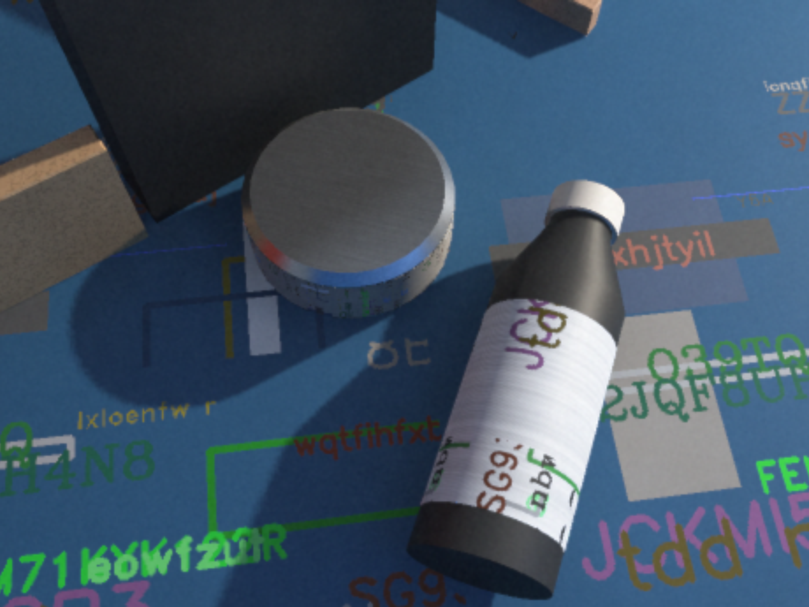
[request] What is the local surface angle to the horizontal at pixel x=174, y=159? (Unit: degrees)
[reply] 90 degrees
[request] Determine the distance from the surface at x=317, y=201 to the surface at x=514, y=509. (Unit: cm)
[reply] 14.5cm
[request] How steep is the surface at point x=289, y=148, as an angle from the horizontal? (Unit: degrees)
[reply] 0 degrees
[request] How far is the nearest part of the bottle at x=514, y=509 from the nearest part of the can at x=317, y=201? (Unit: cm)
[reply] 2.6cm
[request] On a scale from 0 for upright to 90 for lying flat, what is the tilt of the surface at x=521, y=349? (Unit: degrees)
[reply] 71 degrees
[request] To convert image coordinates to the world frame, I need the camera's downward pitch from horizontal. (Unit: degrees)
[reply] 63 degrees
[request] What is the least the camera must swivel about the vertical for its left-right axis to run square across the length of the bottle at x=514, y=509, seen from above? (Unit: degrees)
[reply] 18 degrees
